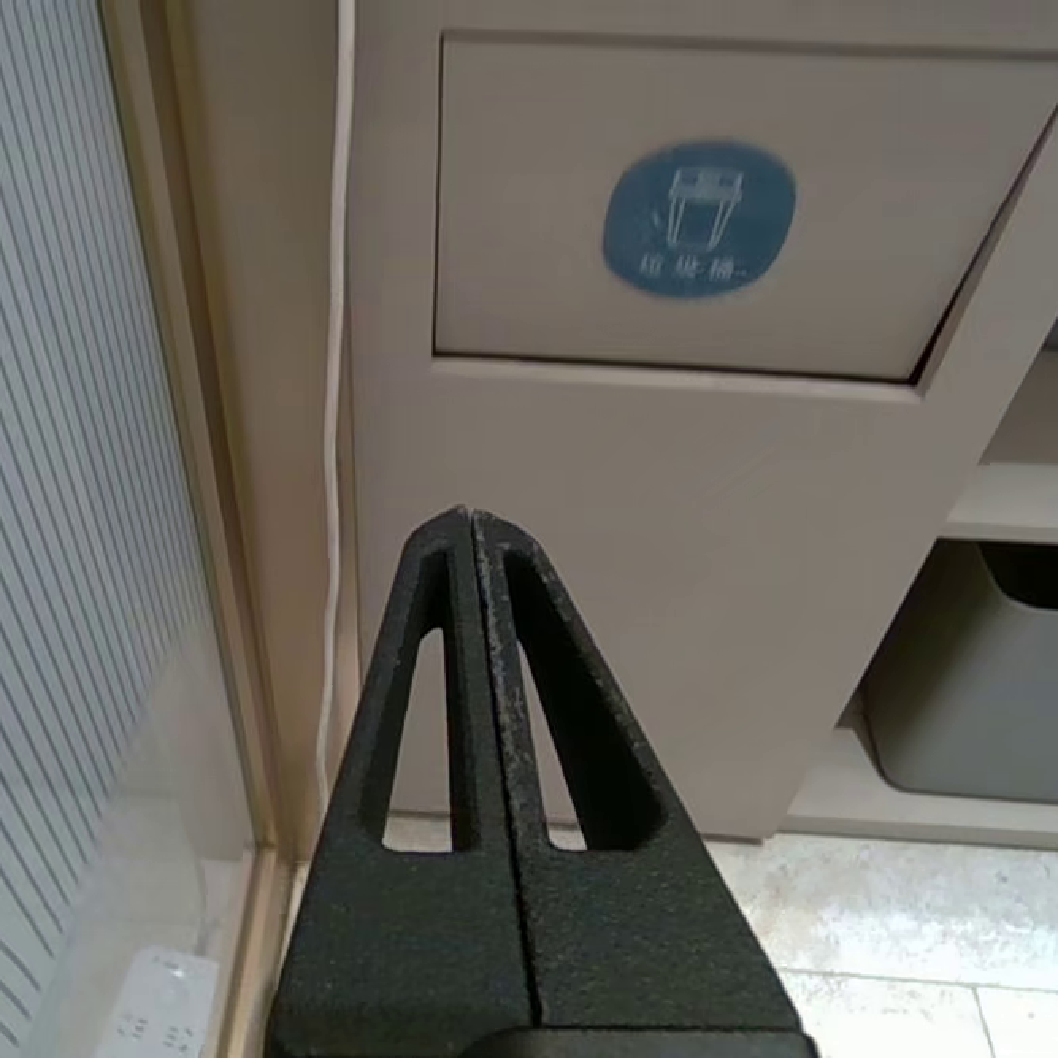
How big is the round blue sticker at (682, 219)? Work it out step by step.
Actual size ≈ 10.1 cm
Opposite edges: (605, 219), (790, 219)
Size in pixels = 790 - 605 = 185 px
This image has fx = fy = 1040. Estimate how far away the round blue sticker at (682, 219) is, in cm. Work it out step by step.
Distance = focal length · actual size / size in pixels = 1040 · 10.1 / 185 = 56.8 cm
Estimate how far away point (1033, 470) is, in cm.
76.8
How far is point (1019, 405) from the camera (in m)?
0.82
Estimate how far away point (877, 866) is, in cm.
103.2
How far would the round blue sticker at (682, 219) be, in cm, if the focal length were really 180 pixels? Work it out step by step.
Distance = focal length · actual size / size in pixels = 180 · 10.1 / 185 = 9.8 cm
